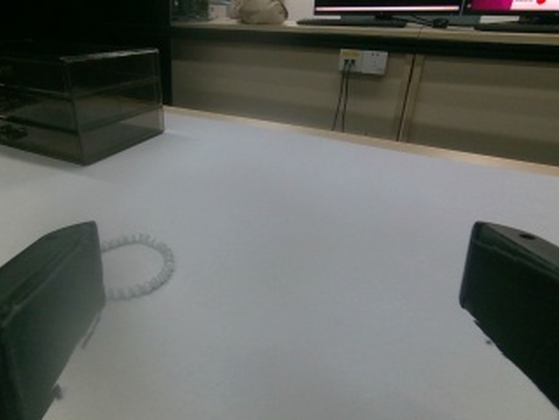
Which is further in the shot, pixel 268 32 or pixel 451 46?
pixel 268 32

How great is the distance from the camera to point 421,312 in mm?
220

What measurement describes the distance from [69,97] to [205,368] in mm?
294

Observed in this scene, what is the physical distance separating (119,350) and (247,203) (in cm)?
16.7

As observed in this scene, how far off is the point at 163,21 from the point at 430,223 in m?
1.30

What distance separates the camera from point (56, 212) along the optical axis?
28.9cm

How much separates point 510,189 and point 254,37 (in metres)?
1.36

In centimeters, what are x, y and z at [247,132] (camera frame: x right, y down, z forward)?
(-4.2, -10.0, 48.7)

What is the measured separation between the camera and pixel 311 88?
4.996ft

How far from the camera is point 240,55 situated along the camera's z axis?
1.57 m

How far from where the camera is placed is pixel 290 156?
420mm

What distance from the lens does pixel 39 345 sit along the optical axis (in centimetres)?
5.9

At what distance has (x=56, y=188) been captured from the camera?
12.88 inches

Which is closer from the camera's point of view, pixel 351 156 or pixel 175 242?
pixel 175 242

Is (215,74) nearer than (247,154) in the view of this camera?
No

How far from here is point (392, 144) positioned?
509mm

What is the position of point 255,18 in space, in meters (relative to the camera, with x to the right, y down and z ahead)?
(-0.096, -0.768, 1.516)
